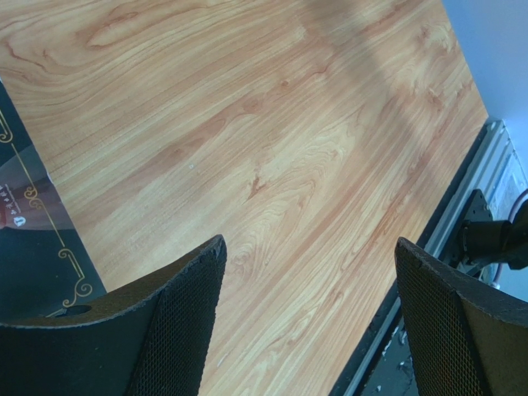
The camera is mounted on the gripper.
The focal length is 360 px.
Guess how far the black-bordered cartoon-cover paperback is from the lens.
Roughly 20.0 cm from the viewpoint.
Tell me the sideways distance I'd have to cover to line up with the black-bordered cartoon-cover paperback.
Around 16.1 cm to the left.
